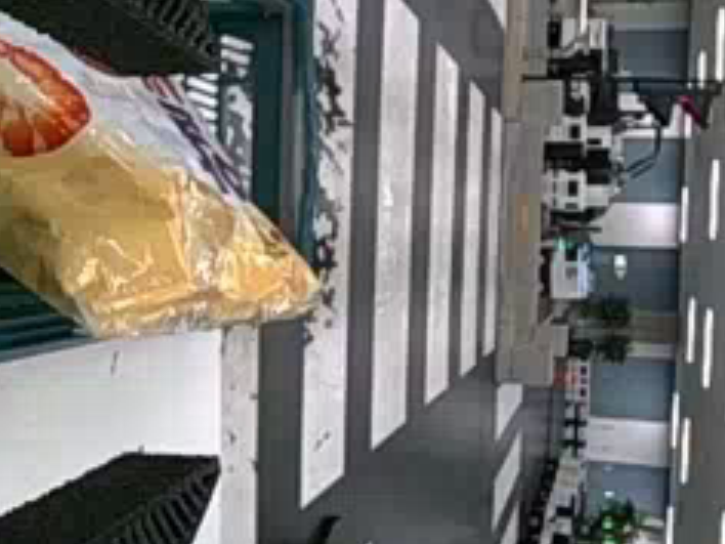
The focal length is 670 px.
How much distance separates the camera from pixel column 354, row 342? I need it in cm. It's about 301.7 cm away.
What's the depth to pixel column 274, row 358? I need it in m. Pixel column 274, row 358 sits about 2.335 m away.
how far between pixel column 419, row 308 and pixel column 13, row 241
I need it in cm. Around 371.5 cm.
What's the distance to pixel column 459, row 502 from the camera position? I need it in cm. That's 517.3 cm.
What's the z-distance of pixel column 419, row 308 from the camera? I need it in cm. That's 391.1 cm.
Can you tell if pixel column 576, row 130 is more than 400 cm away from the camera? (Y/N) Y.
